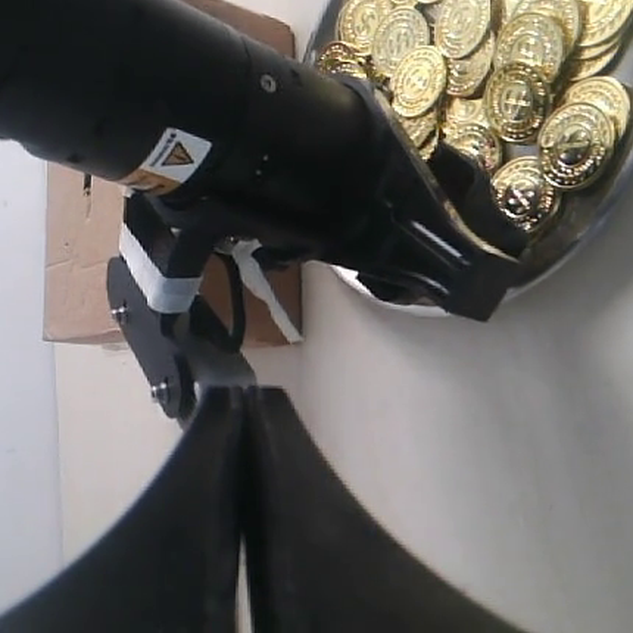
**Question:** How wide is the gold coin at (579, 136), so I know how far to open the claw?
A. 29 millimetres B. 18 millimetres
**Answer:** A.

